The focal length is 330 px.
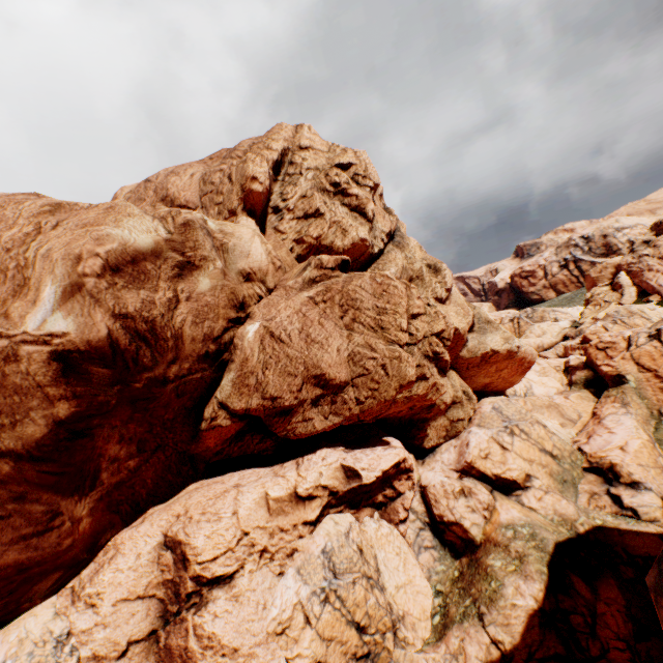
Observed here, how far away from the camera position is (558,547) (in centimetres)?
1614

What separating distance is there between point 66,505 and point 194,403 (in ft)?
19.4

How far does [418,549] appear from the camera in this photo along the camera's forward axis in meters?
19.8

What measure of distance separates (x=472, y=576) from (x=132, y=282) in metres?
21.2

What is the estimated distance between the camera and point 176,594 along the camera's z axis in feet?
42.4

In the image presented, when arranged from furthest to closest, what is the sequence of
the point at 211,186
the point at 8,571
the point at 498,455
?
the point at 211,186
the point at 498,455
the point at 8,571

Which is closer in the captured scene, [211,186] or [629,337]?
[211,186]

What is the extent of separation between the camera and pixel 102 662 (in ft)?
37.7

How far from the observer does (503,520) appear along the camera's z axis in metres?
17.9

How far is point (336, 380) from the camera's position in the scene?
16828mm

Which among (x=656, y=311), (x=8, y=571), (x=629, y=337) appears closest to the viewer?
(x=8, y=571)

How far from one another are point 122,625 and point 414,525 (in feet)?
50.4

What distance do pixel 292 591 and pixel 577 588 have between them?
1249cm

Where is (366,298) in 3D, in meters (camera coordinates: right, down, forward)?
(1.93, -1.81, 18.42)

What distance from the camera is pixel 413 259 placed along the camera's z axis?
78.7 feet

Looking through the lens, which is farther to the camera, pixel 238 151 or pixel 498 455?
pixel 238 151

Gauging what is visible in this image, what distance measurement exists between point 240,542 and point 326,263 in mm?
14763

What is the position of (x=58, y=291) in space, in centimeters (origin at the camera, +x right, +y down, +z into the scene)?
(-832, -122, 1010)

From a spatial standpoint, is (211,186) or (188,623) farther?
(211,186)

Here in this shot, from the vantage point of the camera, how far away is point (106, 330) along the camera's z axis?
11.1 meters

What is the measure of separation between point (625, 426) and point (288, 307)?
78.6 feet

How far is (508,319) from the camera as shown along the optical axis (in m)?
60.6

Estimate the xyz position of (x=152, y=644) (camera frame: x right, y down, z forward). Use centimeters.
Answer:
(-670, 1174, 1242)
